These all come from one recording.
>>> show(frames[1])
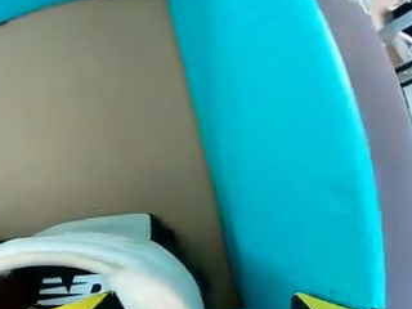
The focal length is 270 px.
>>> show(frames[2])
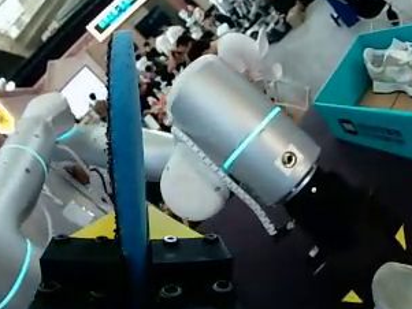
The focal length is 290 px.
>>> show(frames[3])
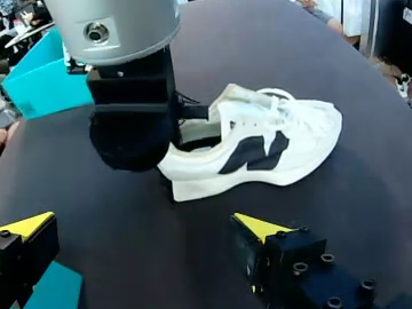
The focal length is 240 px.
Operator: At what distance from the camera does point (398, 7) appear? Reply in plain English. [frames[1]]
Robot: It's about 1884 mm away.
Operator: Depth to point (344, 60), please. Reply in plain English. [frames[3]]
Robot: Estimated at 501 mm.
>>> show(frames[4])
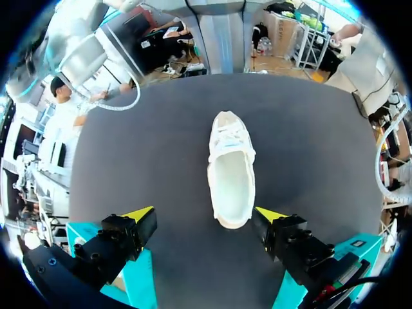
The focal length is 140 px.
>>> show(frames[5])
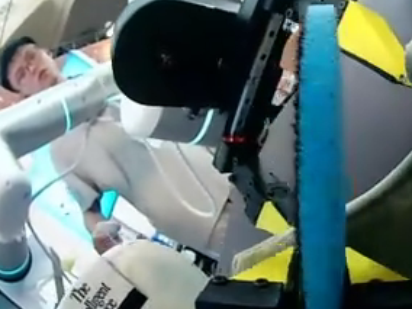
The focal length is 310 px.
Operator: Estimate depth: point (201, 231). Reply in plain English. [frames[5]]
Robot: 963 mm.
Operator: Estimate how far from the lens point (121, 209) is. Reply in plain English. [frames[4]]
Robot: Depth: 386 mm.
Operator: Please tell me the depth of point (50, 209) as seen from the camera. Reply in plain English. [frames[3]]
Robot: 351 mm.
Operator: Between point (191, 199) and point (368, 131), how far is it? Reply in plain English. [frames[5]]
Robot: About 692 mm apart.
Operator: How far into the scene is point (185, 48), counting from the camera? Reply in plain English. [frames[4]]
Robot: Close to 1430 mm.
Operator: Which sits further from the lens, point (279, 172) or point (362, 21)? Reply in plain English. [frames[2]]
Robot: That would be point (362, 21).
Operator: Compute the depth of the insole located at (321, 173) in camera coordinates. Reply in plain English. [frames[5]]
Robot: 58 mm, roughly.
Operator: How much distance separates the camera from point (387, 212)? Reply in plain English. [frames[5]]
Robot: 95 mm, roughly.
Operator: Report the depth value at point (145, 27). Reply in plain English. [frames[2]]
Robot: It's roughly 6461 mm from the lens.
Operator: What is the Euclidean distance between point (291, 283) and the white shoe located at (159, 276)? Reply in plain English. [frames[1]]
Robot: I'd say 76 mm.
